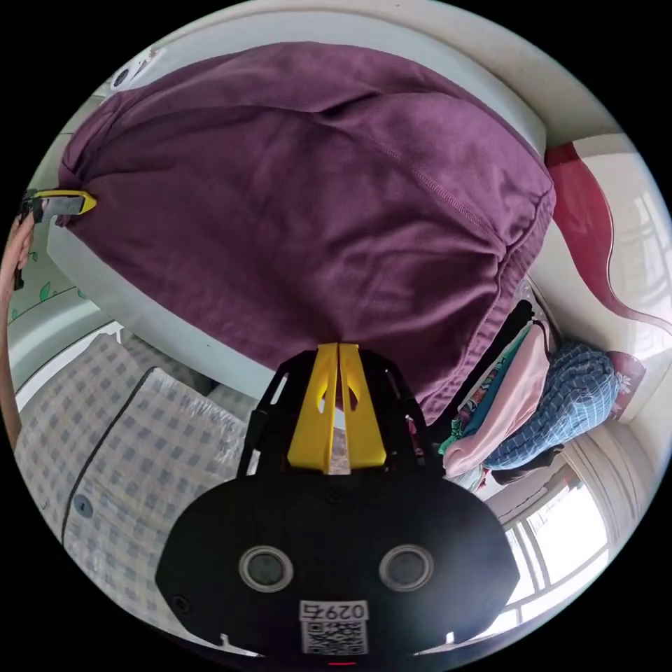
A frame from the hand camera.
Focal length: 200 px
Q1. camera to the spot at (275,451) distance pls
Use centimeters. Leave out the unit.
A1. 6.1

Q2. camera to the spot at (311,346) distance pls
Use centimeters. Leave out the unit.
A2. 15.6

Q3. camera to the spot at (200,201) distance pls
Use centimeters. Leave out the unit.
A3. 11.0

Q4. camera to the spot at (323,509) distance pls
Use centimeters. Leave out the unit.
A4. 4.0

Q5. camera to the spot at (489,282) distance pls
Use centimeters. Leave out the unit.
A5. 12.7

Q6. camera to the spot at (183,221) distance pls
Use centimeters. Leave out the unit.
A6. 11.6

